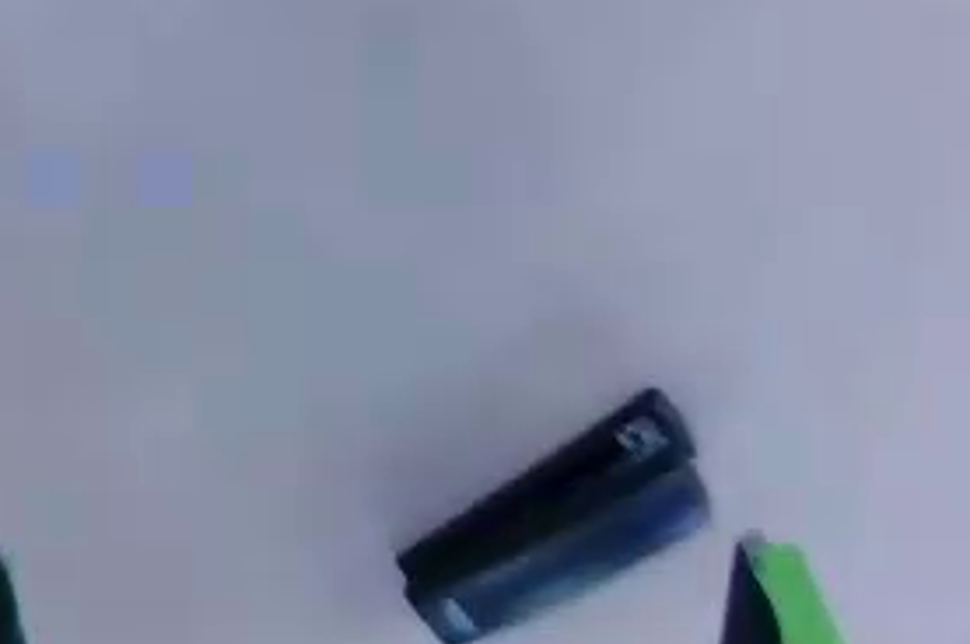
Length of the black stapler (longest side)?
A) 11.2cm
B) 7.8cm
A
